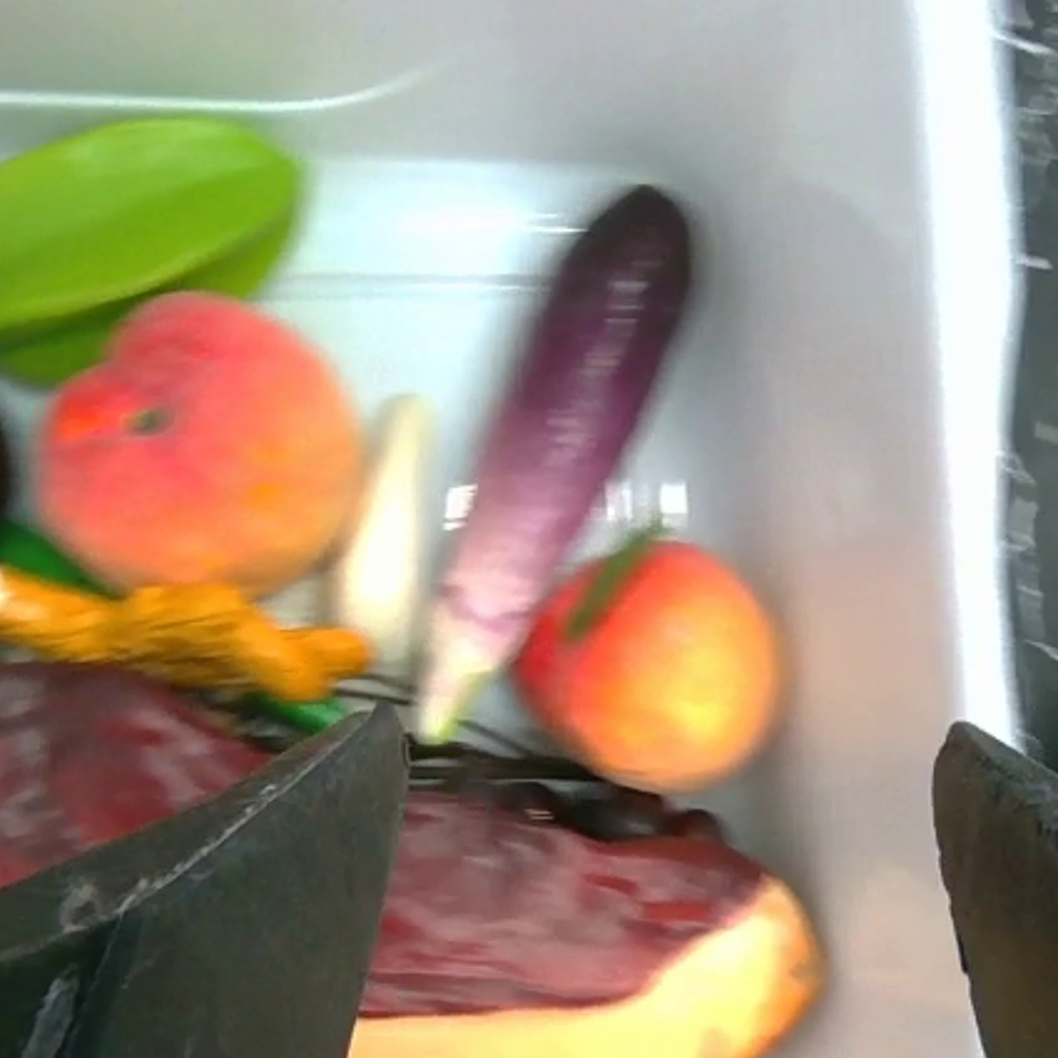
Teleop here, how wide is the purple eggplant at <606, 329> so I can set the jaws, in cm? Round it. Something like 4 cm.
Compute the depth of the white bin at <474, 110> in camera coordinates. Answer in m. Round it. About 0.30 m from the camera.
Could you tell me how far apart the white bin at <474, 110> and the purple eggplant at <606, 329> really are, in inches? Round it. Close to 3 in.
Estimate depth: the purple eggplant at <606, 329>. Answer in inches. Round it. 12 in, roughly.
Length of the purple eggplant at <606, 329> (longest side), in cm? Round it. 17 cm or so.
